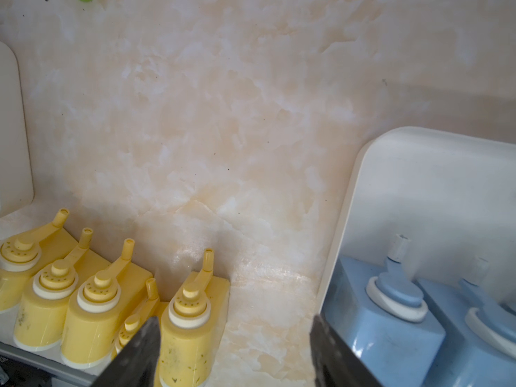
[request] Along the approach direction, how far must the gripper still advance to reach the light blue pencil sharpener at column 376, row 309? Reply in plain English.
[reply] The approach depth from the fingertips to the light blue pencil sharpener at column 376, row 309 is about 4.6 cm.
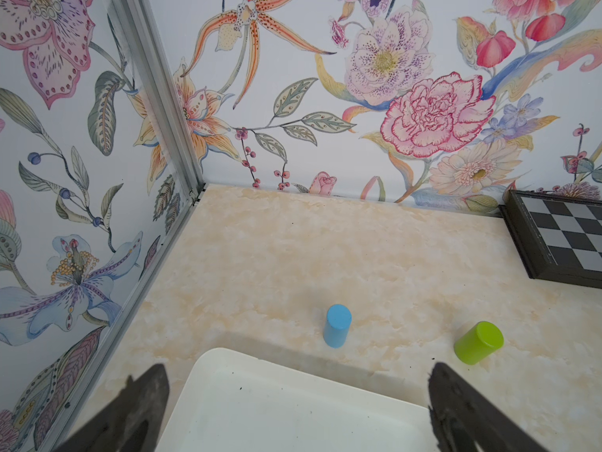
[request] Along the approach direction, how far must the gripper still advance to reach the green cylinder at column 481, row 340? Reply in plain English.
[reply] The approach depth from the fingertips to the green cylinder at column 481, row 340 is about 15.0 cm.
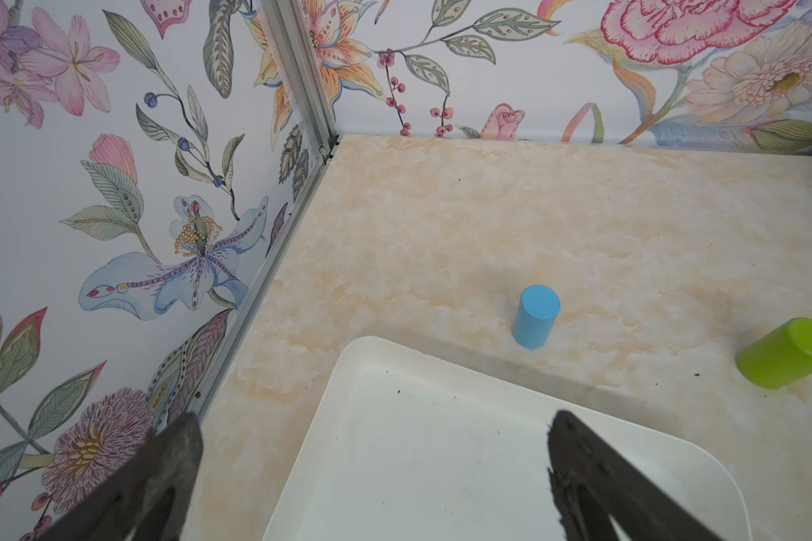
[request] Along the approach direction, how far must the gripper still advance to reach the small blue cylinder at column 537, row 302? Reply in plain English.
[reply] The approach depth from the fingertips to the small blue cylinder at column 537, row 302 is about 16.6 cm.
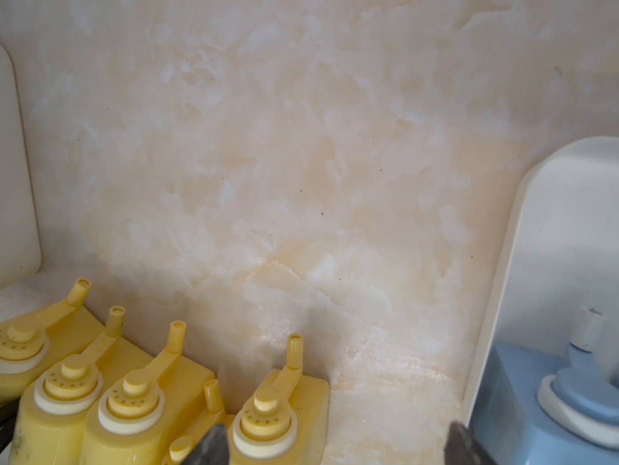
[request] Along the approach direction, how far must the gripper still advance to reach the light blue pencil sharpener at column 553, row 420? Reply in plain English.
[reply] The approach depth from the fingertips to the light blue pencil sharpener at column 553, row 420 is about 3.8 cm.
